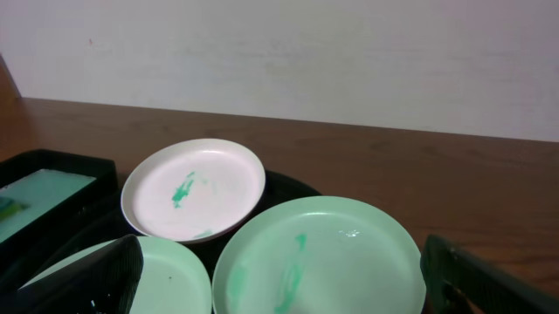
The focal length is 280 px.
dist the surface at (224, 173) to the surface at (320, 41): 13 inches
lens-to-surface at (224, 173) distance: 16 inches
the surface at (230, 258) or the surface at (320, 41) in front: the surface at (230, 258)
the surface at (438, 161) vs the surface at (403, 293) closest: the surface at (403, 293)
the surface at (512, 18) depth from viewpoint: 18 inches
